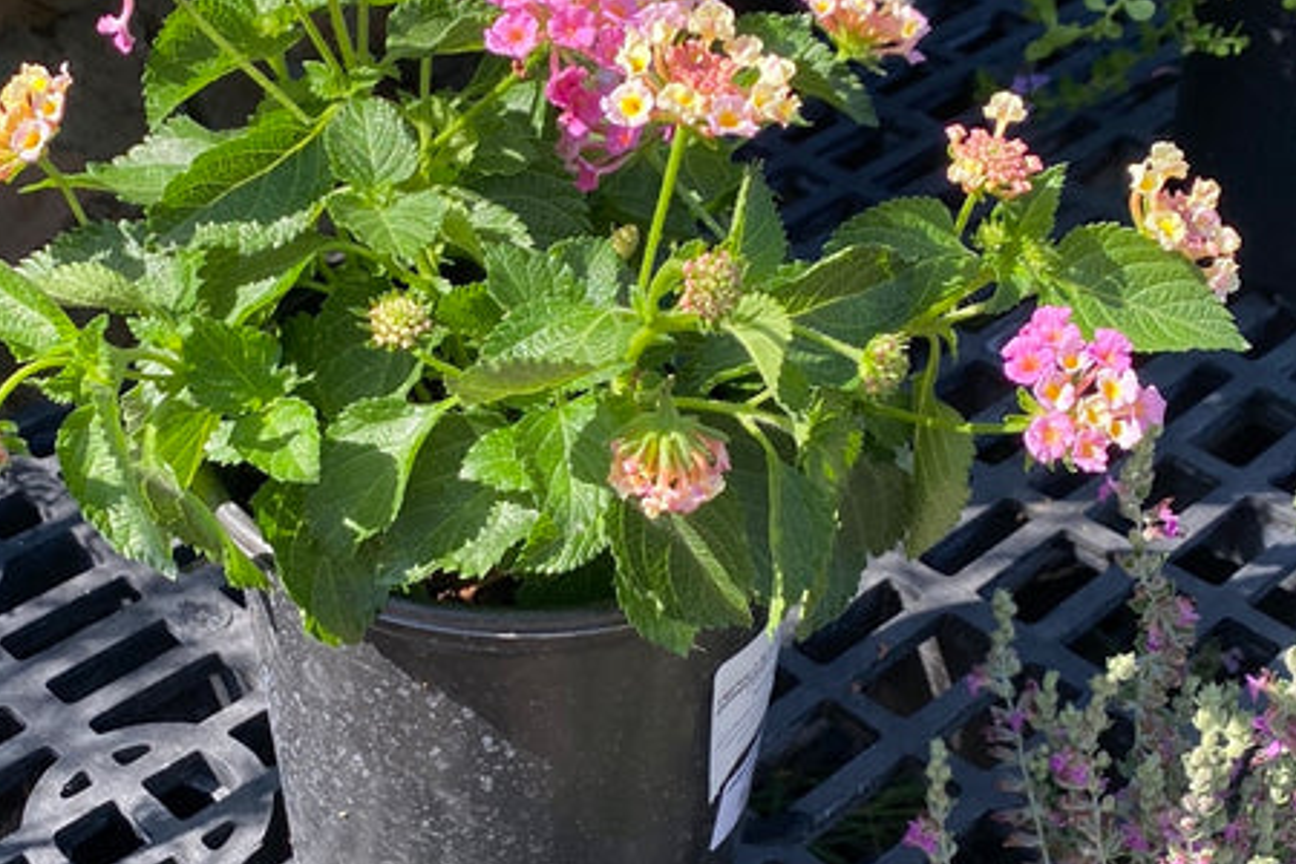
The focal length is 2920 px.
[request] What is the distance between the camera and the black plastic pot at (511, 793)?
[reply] That's 93 centimetres.
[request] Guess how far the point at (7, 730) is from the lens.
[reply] 111 centimetres from the camera.
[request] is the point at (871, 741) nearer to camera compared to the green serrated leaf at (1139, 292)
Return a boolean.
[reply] False
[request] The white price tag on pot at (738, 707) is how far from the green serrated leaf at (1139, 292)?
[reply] Best guess: 19 centimetres.
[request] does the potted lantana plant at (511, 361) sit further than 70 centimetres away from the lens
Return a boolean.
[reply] True
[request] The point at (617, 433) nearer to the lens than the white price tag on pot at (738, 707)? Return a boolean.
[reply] True
